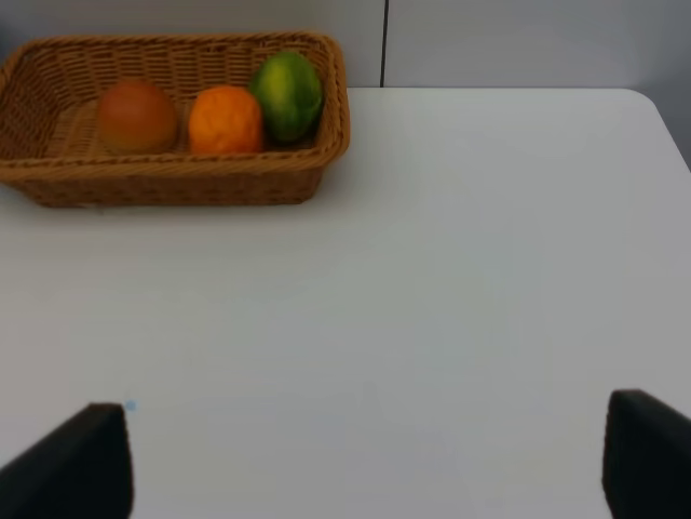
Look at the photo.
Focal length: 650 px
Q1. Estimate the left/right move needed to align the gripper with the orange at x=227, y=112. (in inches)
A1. Close to 3.6 in to the left.

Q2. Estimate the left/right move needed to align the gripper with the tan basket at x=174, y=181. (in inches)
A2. Close to 5.2 in to the left.

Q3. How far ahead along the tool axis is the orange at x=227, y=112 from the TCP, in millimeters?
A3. Estimated 403 mm.

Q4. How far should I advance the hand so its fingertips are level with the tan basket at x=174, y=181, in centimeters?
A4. Approximately 38.6 cm.

